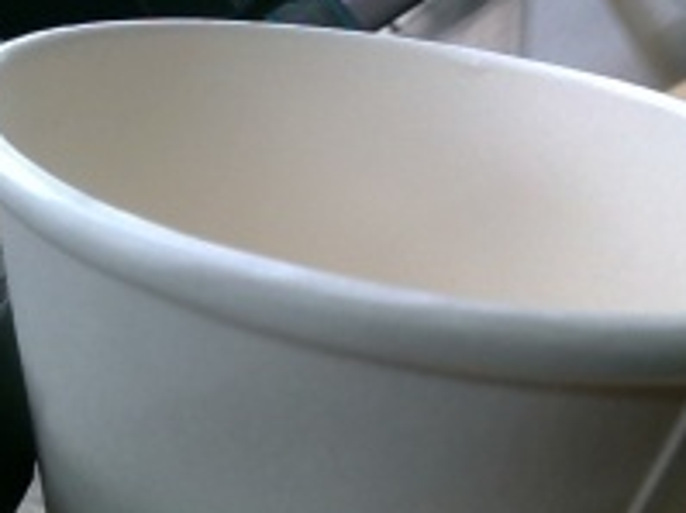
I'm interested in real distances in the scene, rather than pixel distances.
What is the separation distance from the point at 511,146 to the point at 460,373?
64 mm

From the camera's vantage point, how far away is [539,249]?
0.102 metres

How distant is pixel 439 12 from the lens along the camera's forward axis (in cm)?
377.4

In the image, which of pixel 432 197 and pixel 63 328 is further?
pixel 432 197

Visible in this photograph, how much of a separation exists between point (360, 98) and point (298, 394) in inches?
2.69

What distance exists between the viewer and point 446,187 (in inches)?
4.37

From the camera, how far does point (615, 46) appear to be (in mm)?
2191

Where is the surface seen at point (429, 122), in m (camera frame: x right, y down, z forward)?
(0.013, -0.020, 0.111)

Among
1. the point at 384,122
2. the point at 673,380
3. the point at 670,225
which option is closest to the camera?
the point at 673,380

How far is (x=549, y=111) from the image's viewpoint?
10.2 cm

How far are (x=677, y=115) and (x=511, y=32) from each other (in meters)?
2.963

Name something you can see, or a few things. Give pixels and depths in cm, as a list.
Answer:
- cup (401, 332): 4.7 cm

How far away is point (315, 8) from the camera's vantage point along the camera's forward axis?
192.3 cm

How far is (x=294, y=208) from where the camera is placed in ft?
0.357

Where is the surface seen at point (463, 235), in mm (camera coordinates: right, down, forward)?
(17, -3, 110)

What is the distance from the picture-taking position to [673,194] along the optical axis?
3.61 inches

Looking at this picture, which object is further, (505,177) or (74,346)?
(505,177)

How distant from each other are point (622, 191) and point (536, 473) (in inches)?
2.11
